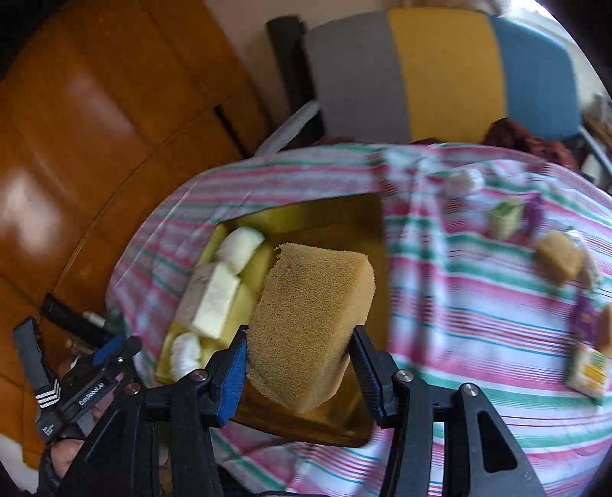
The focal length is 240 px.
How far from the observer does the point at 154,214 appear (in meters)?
0.730

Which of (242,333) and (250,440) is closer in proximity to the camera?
(242,333)

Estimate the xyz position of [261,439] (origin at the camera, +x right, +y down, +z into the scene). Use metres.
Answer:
(-0.044, 0.189, 0.204)

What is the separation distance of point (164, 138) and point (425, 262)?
1051mm

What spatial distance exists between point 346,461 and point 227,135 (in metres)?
1.316

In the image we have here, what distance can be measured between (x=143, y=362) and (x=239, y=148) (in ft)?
3.767

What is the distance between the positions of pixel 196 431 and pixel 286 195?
1.421ft

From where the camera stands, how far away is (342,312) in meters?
0.107

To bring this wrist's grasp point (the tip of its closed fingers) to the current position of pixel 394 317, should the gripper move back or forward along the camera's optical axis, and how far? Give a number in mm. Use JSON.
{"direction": "forward", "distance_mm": 104}

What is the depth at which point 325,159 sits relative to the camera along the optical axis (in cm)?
45.4

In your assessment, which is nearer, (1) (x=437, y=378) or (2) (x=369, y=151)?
(1) (x=437, y=378)

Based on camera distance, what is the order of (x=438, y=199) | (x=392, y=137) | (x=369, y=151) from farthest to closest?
(x=392, y=137), (x=369, y=151), (x=438, y=199)

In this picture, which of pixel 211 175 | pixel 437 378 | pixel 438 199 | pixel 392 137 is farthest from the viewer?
pixel 392 137

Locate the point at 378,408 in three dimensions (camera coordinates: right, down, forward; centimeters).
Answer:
(2.6, 4.8, 6.6)

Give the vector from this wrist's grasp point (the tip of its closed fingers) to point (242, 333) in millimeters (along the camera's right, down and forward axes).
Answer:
(-31, -2, -14)

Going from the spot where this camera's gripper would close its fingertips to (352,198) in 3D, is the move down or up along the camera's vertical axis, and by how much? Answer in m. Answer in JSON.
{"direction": "up", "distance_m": 0.125}

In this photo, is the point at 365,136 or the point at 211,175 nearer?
the point at 211,175

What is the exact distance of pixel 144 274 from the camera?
508 mm

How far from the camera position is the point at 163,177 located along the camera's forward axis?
0.824 meters

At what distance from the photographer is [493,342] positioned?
0.564ft

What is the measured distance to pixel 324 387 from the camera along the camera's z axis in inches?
4.09

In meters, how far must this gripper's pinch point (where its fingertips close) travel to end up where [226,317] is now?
0.223

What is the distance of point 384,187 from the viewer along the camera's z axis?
349mm

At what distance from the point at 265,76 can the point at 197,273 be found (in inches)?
51.62

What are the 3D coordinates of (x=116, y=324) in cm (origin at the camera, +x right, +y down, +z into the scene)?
(-50.9, 15.8, 48.9)

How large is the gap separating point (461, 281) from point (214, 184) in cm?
64.6

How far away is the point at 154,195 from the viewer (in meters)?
0.812
